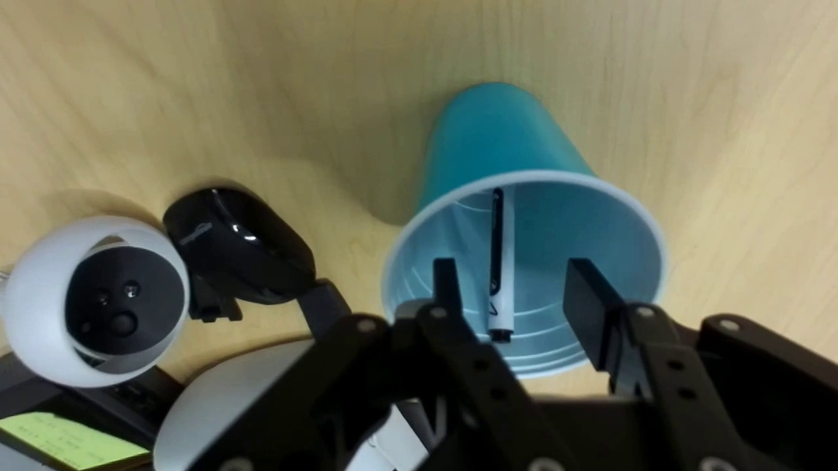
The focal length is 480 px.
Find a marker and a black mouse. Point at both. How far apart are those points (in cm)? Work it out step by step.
Marker: at (501, 265), depth ≈ 21.2 cm
Black mouse: at (243, 249), depth ≈ 26.7 cm
Gap across the image ≈ 13.5 cm
Depth gap = 26.7 − 21.2 = 5.5 cm
Total distance = √(gap across the image² + depth gap²) = √(13.5² + 5.5²) = 14.6 cm
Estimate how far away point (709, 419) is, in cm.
8.1
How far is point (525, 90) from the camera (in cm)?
24.2
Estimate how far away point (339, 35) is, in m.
0.228
